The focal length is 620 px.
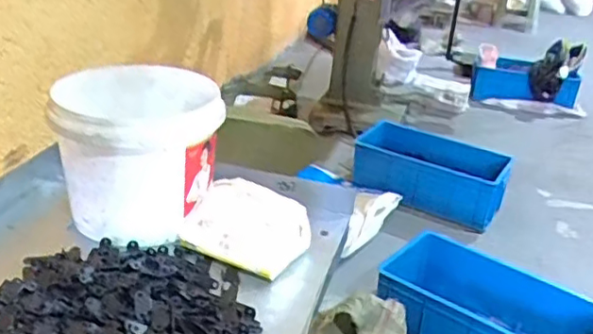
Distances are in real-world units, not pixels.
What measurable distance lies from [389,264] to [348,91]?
4.378ft

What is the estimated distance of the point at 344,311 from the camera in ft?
4.801

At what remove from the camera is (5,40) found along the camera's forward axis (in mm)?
1801

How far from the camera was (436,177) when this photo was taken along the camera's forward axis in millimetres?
2353

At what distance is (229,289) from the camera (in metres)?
0.625

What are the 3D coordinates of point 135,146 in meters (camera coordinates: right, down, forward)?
(-0.162, -0.020, 0.625)

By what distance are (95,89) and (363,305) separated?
3.046 feet

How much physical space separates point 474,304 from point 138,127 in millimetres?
1495

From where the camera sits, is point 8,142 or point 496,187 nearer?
point 8,142

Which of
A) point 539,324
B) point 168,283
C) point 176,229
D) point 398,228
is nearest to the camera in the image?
point 168,283

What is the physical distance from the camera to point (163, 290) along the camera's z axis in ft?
1.981

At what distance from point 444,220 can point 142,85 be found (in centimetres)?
175.0

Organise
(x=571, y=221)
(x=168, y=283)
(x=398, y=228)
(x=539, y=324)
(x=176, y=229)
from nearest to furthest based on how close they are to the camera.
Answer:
(x=168, y=283) < (x=176, y=229) < (x=539, y=324) < (x=398, y=228) < (x=571, y=221)

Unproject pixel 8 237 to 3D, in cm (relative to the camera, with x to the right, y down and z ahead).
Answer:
(-31.8, 7.8, 68.8)

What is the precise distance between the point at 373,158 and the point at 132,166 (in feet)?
6.003

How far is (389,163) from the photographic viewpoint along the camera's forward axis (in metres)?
2.391

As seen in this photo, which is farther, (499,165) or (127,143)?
(499,165)

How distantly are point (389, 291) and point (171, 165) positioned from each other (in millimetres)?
1130

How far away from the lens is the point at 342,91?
9.371 feet

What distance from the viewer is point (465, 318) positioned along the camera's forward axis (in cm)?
156.5

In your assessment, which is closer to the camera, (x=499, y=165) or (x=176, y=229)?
(x=176, y=229)

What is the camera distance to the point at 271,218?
65.4 centimetres

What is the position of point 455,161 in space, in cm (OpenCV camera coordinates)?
(61.5, -2.0, 240.2)
